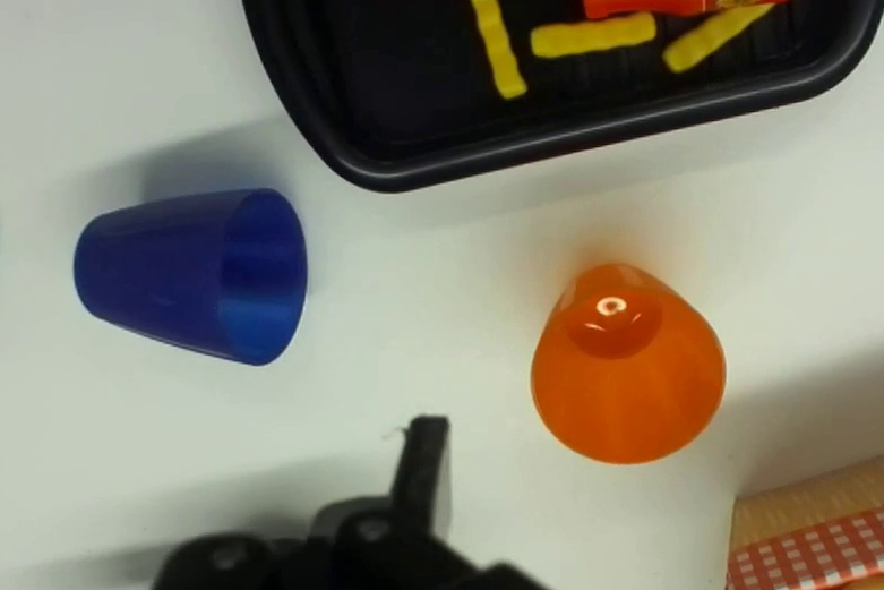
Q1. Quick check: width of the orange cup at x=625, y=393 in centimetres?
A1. 8.0 cm

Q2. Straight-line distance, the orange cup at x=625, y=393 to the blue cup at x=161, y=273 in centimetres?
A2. 19.9 cm

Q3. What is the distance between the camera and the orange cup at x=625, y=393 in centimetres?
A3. 35.3 cm

